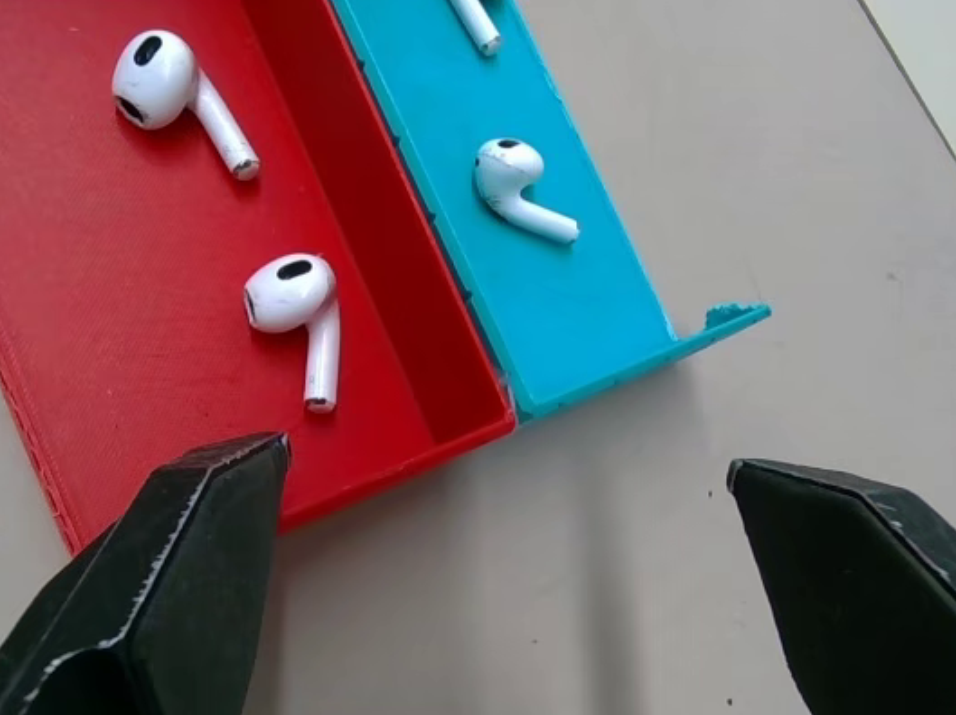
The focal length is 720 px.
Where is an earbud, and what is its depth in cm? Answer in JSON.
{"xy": [510, 165], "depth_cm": 15.6}
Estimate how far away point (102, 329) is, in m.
0.124
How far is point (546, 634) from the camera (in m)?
0.146
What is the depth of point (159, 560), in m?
0.063
